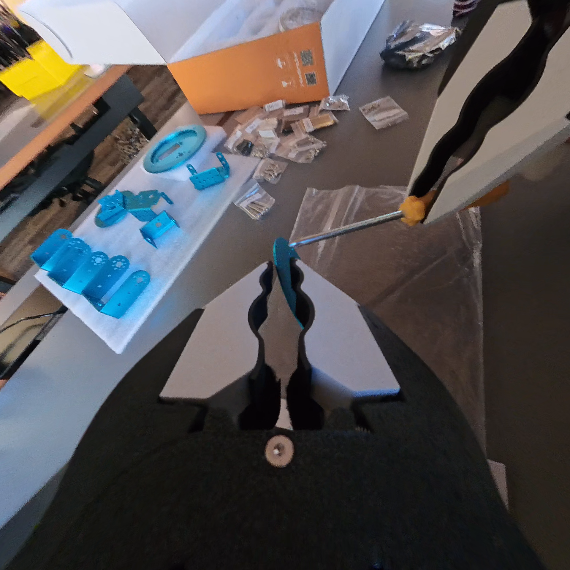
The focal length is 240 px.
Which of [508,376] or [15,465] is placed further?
[15,465]

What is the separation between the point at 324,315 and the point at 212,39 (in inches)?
25.19

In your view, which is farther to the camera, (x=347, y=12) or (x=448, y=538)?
(x=347, y=12)

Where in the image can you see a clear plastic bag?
(385, 246)

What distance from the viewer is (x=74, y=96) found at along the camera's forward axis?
842mm

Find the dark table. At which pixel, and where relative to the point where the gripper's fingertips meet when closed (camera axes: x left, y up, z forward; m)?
[524,339], offset (-0.165, -0.052, 0.012)

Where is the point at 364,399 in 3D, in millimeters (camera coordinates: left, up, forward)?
(-21, -31, 64)

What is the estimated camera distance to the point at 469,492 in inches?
1.87

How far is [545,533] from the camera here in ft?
0.416

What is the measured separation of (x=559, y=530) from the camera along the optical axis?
0.413 ft

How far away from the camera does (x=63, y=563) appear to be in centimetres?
3.7

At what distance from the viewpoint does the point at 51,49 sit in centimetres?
93.5

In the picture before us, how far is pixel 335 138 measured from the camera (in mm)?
318

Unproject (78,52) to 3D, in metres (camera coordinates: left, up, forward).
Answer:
(0.406, 0.458, 0.471)

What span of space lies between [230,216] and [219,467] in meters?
0.302

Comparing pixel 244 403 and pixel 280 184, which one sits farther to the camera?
pixel 280 184

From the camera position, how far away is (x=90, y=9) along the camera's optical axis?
1.255 feet

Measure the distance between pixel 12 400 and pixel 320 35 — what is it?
0.587m

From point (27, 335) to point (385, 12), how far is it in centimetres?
78.6
